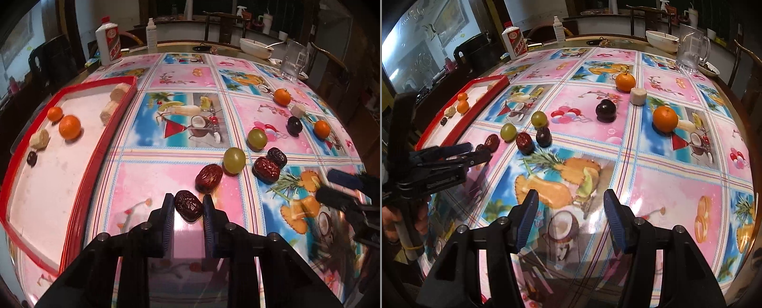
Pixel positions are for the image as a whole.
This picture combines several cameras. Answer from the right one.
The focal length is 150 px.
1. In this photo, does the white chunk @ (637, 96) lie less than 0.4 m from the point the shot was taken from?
Yes.
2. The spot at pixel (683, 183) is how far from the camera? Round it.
Its depth is about 13 cm.
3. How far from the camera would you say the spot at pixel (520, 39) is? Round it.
43 cm or so.
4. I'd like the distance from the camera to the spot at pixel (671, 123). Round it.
15 cm from the camera.
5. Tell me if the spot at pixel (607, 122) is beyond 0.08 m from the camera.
Yes.
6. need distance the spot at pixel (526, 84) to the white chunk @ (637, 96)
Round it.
I'd say 25 cm.
